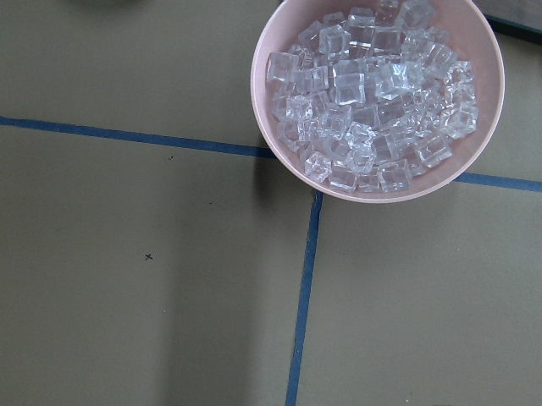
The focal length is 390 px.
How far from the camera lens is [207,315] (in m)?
0.406

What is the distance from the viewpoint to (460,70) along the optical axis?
345mm

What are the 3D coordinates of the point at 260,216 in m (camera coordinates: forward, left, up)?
(0.411, 0.012, -0.015)

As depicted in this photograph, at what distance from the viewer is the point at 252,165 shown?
41.6 cm

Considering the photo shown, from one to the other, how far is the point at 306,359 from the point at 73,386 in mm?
245

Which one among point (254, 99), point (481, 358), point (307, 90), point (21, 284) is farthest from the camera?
point (21, 284)

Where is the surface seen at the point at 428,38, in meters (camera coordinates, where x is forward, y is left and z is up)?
(0.349, -0.139, 0.146)

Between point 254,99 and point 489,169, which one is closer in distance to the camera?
point 254,99

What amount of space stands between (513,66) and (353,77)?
196 millimetres

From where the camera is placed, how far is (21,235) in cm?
42.2

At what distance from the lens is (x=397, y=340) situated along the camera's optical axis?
0.394 metres

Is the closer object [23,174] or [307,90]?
[307,90]

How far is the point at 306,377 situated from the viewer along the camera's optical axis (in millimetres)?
396

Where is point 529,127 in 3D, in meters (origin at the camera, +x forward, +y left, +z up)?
(0.404, -0.267, 0.077)

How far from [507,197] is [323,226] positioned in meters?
0.190

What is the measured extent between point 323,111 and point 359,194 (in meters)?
0.082

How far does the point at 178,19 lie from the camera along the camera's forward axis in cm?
43.3

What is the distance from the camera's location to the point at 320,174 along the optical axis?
35.1 centimetres

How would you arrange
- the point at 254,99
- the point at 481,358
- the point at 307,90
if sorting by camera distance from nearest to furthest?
1. the point at 254,99
2. the point at 307,90
3. the point at 481,358

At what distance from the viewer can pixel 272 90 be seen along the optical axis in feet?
1.181

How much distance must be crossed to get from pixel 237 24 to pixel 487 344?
423 mm

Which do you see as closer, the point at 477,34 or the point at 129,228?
the point at 477,34

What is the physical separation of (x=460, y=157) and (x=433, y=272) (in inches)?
5.12
